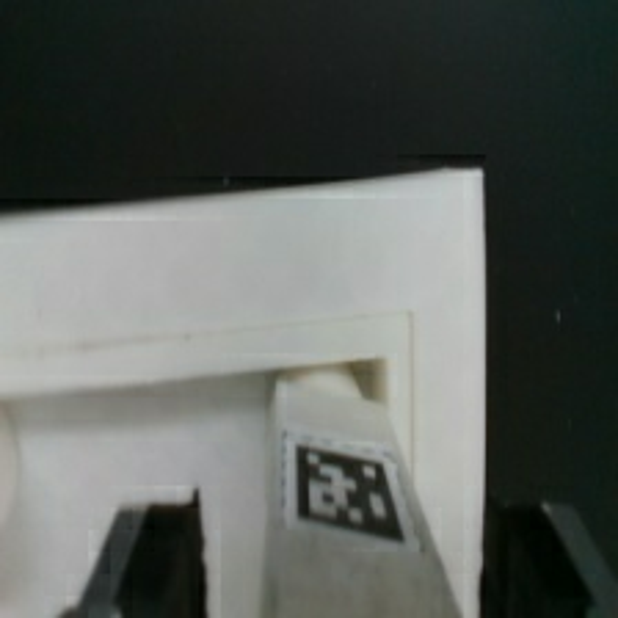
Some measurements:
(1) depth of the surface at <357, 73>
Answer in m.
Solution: 0.142 meters, roughly.
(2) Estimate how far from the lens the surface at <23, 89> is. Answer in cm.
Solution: Looks like 13.6 centimeters.
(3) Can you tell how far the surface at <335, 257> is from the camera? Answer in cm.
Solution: Close to 11.9 centimeters.
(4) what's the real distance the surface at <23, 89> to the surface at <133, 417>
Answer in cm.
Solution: Just about 6.7 centimeters.
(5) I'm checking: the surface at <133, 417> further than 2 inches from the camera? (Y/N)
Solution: Y.
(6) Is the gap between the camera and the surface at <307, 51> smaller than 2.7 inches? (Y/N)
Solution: N.
